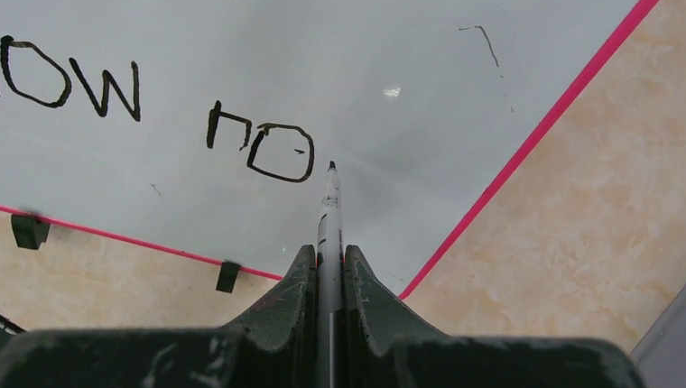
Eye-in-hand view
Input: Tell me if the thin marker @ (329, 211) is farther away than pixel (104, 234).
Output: no
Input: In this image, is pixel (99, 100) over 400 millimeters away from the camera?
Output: no
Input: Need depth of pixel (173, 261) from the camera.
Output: 32.1 centimeters
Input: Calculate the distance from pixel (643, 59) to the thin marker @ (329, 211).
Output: 36.0 centimeters
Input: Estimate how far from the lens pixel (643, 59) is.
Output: 35.0 centimeters
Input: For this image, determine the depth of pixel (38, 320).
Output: 31.4 centimeters
